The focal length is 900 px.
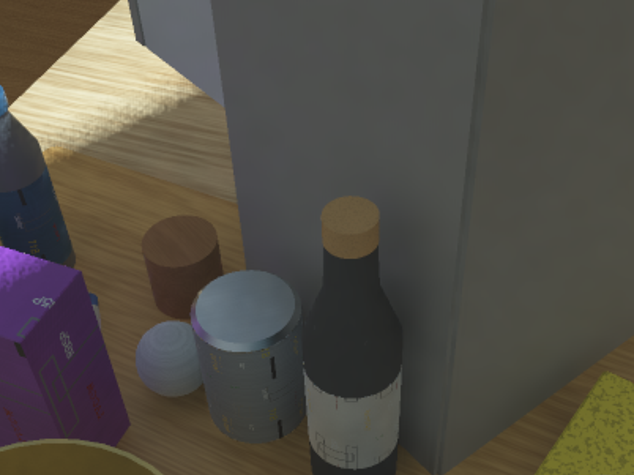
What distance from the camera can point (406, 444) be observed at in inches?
24.54

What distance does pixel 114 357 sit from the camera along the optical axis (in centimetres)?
70.1

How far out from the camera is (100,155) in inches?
35.37

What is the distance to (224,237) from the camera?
2.626ft

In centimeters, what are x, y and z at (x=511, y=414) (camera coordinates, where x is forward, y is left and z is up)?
(63.0, -13.7, -12.4)

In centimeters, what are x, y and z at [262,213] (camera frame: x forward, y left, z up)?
(64.2, 3.9, 1.7)

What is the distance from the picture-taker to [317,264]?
0.607 metres

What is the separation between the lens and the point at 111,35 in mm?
1070

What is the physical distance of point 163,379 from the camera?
0.635 metres

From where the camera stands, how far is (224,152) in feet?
2.930

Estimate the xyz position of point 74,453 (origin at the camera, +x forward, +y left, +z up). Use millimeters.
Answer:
(511, 142, -127)

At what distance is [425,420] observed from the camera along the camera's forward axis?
0.583 metres
